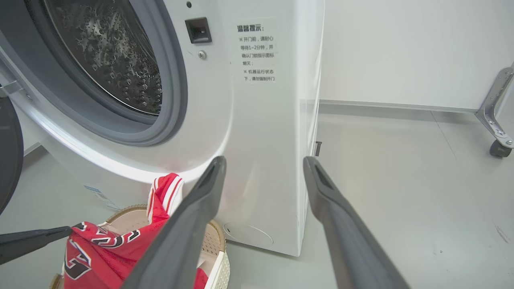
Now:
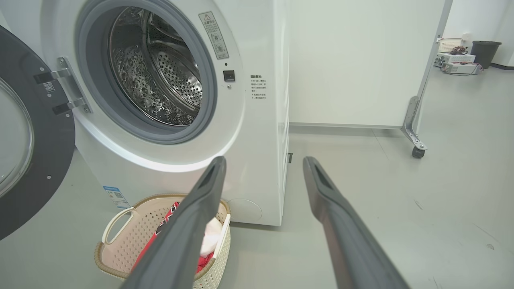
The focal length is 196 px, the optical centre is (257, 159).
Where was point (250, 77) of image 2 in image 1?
[238, 30]
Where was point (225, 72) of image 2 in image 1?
[189, 23]
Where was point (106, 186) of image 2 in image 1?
[87, 186]
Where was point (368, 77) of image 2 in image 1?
[442, 36]
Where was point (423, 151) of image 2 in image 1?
[509, 149]
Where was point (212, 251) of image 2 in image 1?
[202, 288]
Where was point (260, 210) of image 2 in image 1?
[270, 238]
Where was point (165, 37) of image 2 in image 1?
out of view
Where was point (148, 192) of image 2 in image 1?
[129, 199]
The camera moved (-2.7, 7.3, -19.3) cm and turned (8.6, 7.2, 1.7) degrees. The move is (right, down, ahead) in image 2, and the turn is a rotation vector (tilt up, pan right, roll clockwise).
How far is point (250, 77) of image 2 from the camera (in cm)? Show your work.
Same point in image 1: (238, 30)
Lens distortion: small
Corrected for the turn = (238, 30) rotated by (-8.6, -7.2, -1.7) degrees = (212, 67)
Disparity in x = 212 - 250 = -38 px
Pixels from centre = 212 - 257 = -45 px
Depth = (focal length * move right - pixels from centre * move ahead) / disparity = (196 * (-2.7) - (-45) * (-19.3)) / (-38) = (-529.2 - 868.5) / (-38) = -1397.7 / (-38) = 36.8 cm
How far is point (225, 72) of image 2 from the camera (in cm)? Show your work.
Same point in image 1: (189, 23)
Lens distortion: small
Corrected for the turn = (189, 23) rotated by (-8.6, -7.2, -1.7) degrees = (164, 59)
Disparity in x = 164 - 225 = -61 px
Pixels from centre = 164 - 257 = -93 px
Depth = (focal length * move right - pixels from centre * move ahead) / disparity = (196 * (-2.7) - (-93) * (-19.3)) / (-61) = (-529.2 - 1794.9) / (-61) = -2324.1 / (-61) = 38.1 cm
